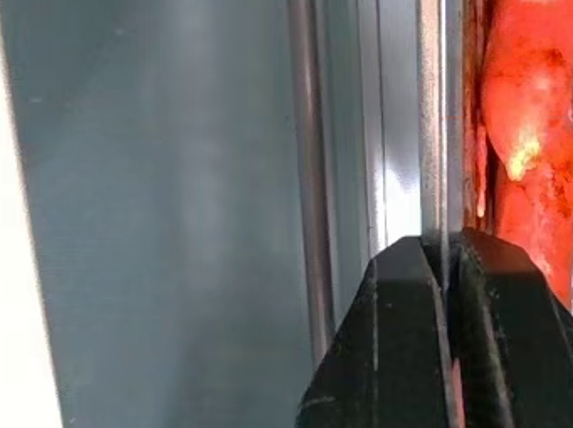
1. Find the depth of the spot at pixel (399, 423). Report lengths in cm.
6.0 centimetres
2. Is the spot at pixel (473, 76) further away from the camera than the spot at pixel (481, 351)?
yes
3. Find the depth of the spot at pixel (412, 354). Report lengths in cm.
6.6 centimetres
4. please estimate depth for the spot at pixel (378, 385)
Report lengths in cm.
6.4 centimetres
5. Based on this photo, what's the distance between the spot at pixel (481, 351) and the spot at pixel (412, 354) (cm)?
0.8 centimetres
6. Can you tell if the spot at pixel (562, 341) is more than 3 centimetres away from the camera?
yes
7. Estimate the distance that separates the spot at pixel (431, 120) and the spot at pixel (562, 341). Report lengths in cm.
3.3 centimetres
